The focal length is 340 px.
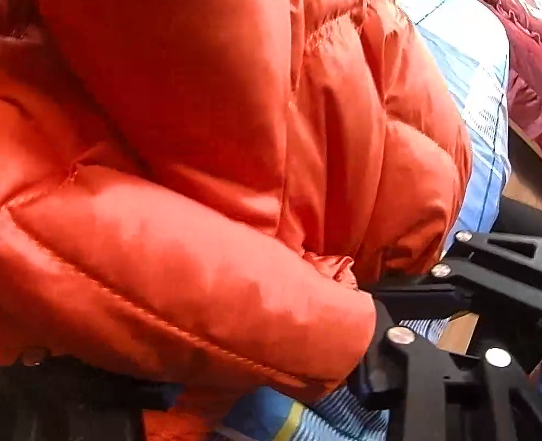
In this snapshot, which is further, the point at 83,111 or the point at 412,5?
the point at 412,5

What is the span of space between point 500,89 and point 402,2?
0.680 ft

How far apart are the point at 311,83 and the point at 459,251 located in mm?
102

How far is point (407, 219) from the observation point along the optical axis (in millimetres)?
106

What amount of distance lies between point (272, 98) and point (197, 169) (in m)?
0.023

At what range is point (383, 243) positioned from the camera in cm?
10.8

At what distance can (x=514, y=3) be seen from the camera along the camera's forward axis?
80.9cm

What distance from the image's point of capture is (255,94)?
0.215ft

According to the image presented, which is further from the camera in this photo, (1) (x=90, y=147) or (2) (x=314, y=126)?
(2) (x=314, y=126)

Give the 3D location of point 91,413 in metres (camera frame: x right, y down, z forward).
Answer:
(-0.035, 0.040, 0.052)

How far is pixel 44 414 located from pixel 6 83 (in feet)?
0.223

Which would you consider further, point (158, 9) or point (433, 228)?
point (433, 228)

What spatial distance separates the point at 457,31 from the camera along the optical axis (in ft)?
1.444

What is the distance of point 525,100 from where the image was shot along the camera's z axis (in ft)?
3.074

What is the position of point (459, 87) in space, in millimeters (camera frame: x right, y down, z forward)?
(249, -168, 363)

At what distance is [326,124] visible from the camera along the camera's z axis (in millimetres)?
87

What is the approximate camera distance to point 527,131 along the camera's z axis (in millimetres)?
1003
